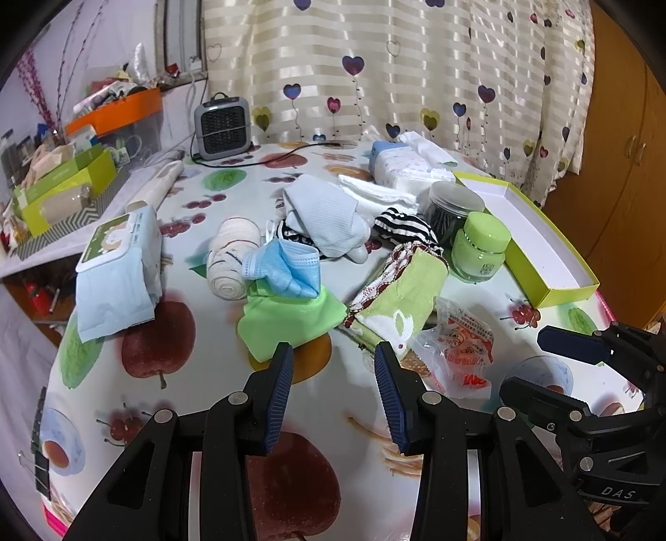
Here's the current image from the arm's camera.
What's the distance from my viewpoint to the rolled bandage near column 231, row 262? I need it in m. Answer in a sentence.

The estimated depth of the rolled bandage near column 231, row 262 from the camera is 0.192 meters.

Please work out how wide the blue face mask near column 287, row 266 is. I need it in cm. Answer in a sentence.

The blue face mask near column 287, row 266 is roughly 5.4 centimeters across.

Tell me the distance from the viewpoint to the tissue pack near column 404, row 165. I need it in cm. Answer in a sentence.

The camera sees the tissue pack near column 404, row 165 at a depth of 29.5 centimeters.

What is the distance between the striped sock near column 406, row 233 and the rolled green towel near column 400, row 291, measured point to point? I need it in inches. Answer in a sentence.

The straight-line distance between the striped sock near column 406, row 233 and the rolled green towel near column 400, row 291 is 2.8 inches.

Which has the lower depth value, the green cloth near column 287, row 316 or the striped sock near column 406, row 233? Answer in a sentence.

Of the green cloth near column 287, row 316 and the striped sock near column 406, row 233, the camera is closer to the green cloth.

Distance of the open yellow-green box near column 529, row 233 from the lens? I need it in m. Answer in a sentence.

From the viewpoint of this photo, the open yellow-green box near column 529, row 233 is 0.328 meters away.

